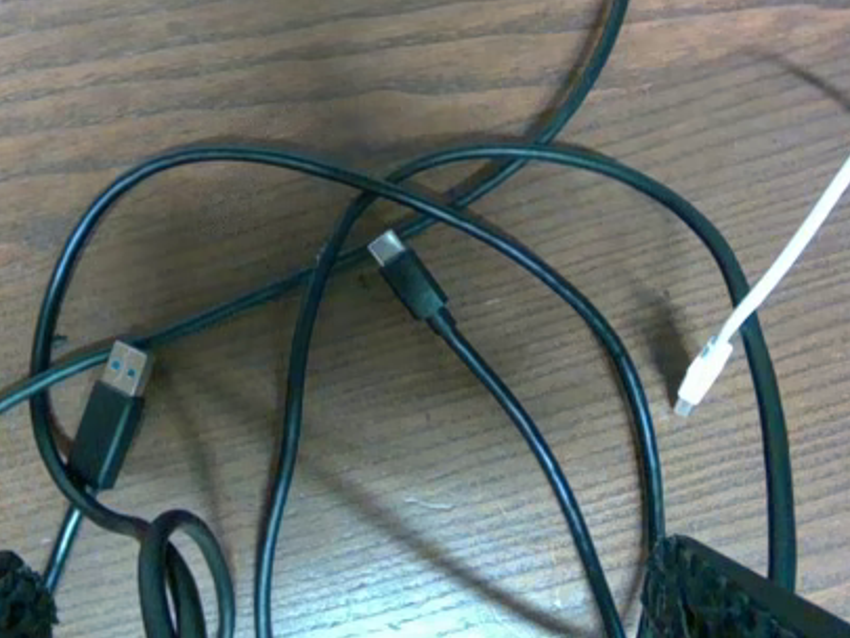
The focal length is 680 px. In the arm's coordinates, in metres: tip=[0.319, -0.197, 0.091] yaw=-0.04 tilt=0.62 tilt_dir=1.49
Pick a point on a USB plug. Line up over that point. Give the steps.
USB plug: at (108, 410)
Going straight down, the gripper lands at: (324, 521)
Offset right in the picture ≈ -0.058 m
Offset up in the picture ≈ 0.030 m
Picture right, in the arm's axes = (cos(yaw), sin(yaw)) = (cos(-0.04), sin(-0.04)) = (0.999, -0.040)
Picture up, in the arm's axes = (-sin(yaw), cos(yaw)) = (0.040, 0.999)
Move = offset right · picture right + offset up · picture up = -0.058 · (0.999, -0.040) + 0.030 · (0.040, 0.999) = (-0.057, 0.032) m
New position = tip + move = (0.319, -0.197) + (-0.057, 0.032) = (0.262, -0.165) m
Distance to move = √((-0.057)² + 0.032²) = 0.065 m
Lined up to begin with (within 0.02 m)? 0.065 ≥ 0.02, so no
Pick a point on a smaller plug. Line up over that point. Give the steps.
Smaller plug: at (401, 280)
Going straight down, the gripper lands at: (324, 521)
Offset right in the picture ≈ 0.019 m
Offset up in the picture ≈ 0.065 m
Picture right, in the arm's axes = (cos(yaw), sin(yaw)) = (cos(-0.04), sin(-0.04)) = (0.999, -0.040)
Picture up, in the arm's axes = (-sin(yaw), cos(yaw)) = (0.040, 0.999)
Move = offset right · picture right + offset up · picture up = 0.019 · (0.999, -0.040) + 0.065 · (0.040, 0.999) = (0.022, 0.064) m
New position = tip + move = (0.319, -0.197) + (0.022, 0.064) = (0.341, -0.133) m
Distance to move = √(0.022² + 0.064²) = 0.068 m
Lined up to begin with (within 0.02 m)? 0.068 ≥ 0.02, so no
